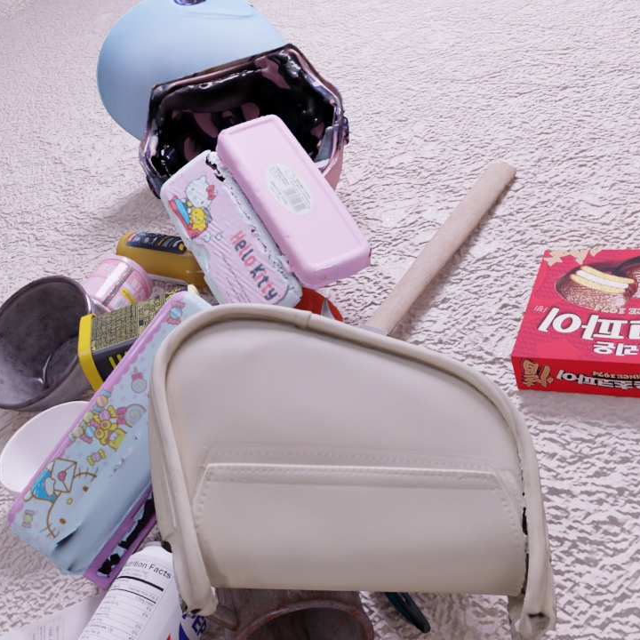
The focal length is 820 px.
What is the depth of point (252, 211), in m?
0.750
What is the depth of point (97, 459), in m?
0.568
